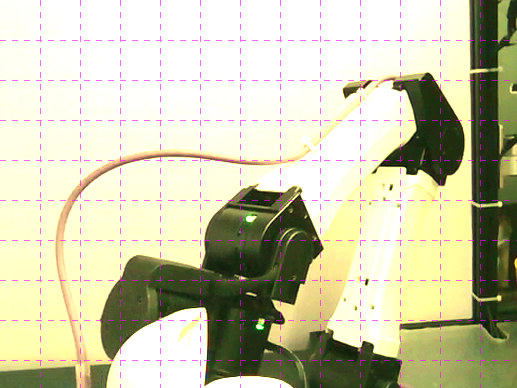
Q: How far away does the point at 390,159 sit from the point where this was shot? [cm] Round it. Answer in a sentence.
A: The point at 390,159 sits 50 cm from the camera.
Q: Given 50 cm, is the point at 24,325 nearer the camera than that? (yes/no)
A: No
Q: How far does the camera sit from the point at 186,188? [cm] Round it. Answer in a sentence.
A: The distance from the camera to the point at 186,188 is 78 cm.
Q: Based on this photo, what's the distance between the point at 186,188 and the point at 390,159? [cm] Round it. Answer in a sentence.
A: The distance separating the point at 186,188 and the point at 390,159 is roughly 38 cm.
